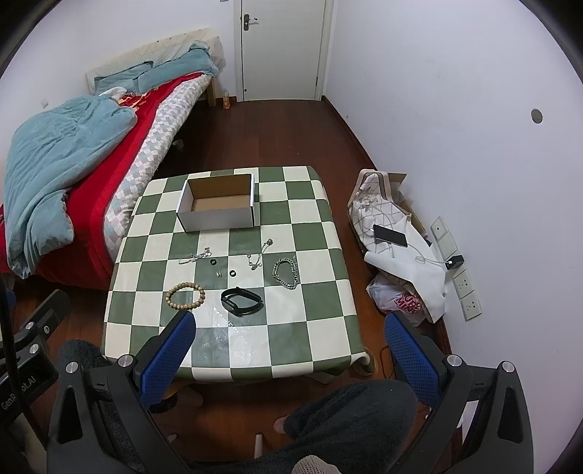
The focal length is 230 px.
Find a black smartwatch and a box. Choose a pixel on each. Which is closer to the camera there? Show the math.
Black smartwatch: at (233, 308), depth: about 40.6 cm
Box: at (211, 203), depth: about 58.3 cm
Comparison: 40.6 < 58.3
Answer: black smartwatch
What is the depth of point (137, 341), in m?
0.366
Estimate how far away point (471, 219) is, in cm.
63.0
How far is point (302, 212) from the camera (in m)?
0.583
